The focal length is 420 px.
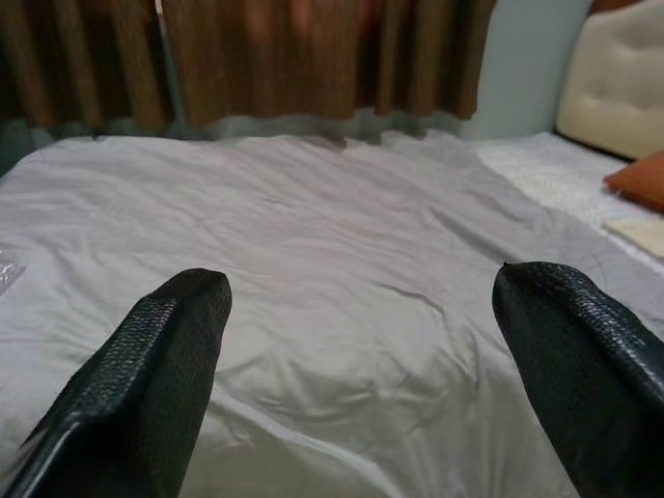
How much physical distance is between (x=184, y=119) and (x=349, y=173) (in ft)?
1.684

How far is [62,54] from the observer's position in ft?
3.337

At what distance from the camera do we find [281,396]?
0.495 metres

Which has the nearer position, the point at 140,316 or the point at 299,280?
the point at 140,316

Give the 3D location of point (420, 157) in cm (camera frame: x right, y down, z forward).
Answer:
(23.7, -25.3, 117.0)

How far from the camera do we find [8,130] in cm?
110.0

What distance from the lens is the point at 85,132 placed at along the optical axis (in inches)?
44.30

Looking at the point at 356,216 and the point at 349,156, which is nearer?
the point at 356,216

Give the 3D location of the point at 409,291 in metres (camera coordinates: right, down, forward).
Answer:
(0.111, 0.064, 0.632)

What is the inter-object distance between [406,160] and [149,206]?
66.2 centimetres

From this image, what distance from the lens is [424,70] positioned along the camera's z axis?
117.3 centimetres

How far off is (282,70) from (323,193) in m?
0.436

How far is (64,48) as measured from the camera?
988 millimetres

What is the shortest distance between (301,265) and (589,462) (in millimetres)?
634

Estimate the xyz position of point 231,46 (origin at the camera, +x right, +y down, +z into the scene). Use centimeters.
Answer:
(-27.9, -54.6, 113.2)

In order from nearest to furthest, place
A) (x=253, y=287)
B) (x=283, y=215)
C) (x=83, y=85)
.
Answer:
(x=253, y=287) < (x=283, y=215) < (x=83, y=85)

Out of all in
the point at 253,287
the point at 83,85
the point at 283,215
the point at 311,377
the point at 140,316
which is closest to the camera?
the point at 140,316

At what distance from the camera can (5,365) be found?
0.471 metres

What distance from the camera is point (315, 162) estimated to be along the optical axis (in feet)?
3.665

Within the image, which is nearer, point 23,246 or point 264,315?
point 264,315

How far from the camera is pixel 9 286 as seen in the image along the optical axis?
594mm

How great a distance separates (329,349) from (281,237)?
1.002ft

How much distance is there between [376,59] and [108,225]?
0.831 meters
